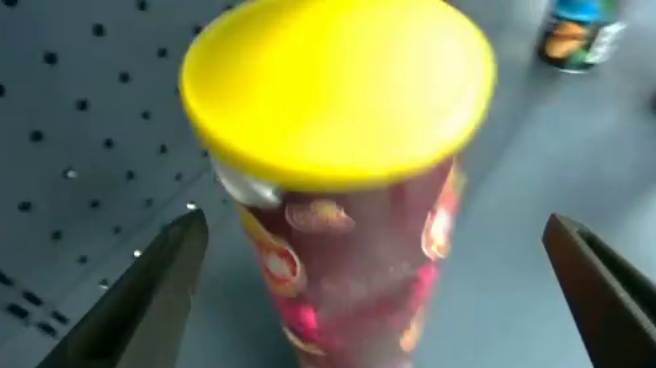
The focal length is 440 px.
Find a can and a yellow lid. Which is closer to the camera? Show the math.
Can: at (583, 28), depth ≈ 38.2 cm
Yellow lid: at (336, 87), depth ≈ 9.8 cm
Depths: 9.8 < 38.2
Answer: yellow lid
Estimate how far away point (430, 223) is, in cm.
12.3
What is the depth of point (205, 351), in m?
0.285
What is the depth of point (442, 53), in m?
0.103
